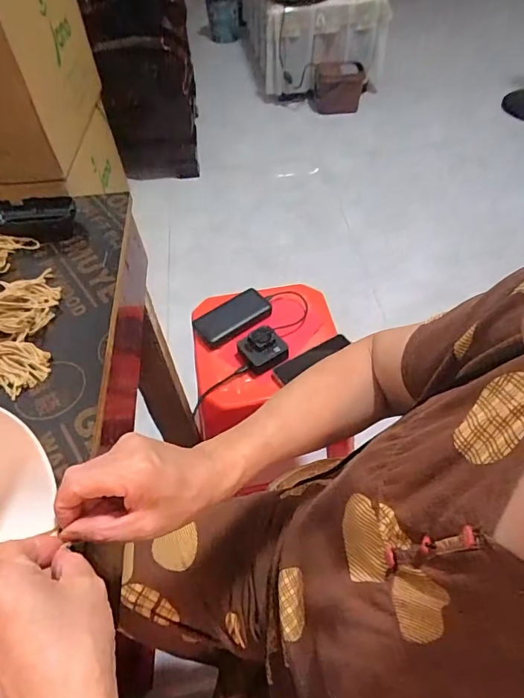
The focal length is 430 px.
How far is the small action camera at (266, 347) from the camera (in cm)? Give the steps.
Endpoints: (243, 362), (281, 337)
True span ≈ 8.6 cm
Apparent span = sqrt((281 - 243)^2 + (362 - 337)^2) = 45 px
Distance from the camera = focal length * true span / apparent span = 430 * 8.6 / 45 = 82.2 cm
